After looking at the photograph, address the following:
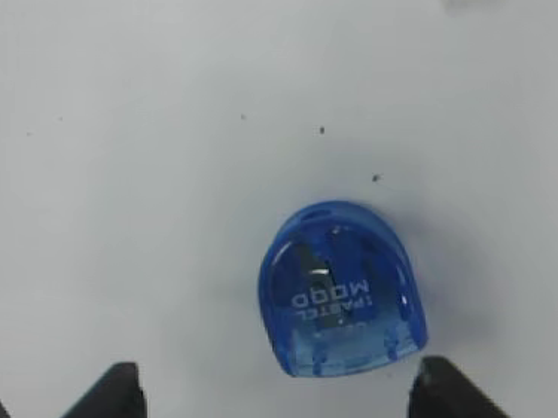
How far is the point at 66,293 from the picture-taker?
7.74 inches

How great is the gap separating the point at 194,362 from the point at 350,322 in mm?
51

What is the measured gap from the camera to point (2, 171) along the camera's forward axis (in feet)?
0.63

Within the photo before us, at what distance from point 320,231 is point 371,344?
3.0cm

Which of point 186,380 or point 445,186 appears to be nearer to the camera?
point 445,186

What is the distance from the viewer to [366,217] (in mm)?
172

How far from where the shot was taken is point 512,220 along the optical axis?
0.17 metres

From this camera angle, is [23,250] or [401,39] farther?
[23,250]

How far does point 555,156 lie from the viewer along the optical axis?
0.560 ft

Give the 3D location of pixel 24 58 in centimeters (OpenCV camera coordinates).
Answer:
(-6.3, -3.7, 18.3)

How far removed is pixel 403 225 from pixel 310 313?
0.03m

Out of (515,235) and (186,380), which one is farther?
(186,380)

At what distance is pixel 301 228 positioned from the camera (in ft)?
0.54

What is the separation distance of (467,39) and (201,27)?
62 mm

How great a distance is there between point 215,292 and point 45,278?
0.05 meters

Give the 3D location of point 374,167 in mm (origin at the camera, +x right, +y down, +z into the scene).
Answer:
(23, -10, 177)

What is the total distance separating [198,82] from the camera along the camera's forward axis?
0.18m

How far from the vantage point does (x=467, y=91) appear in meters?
0.17

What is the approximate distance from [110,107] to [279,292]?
0.206ft

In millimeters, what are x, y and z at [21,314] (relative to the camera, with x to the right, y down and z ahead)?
(-70, 29, 200)

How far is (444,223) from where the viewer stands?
7.00 inches
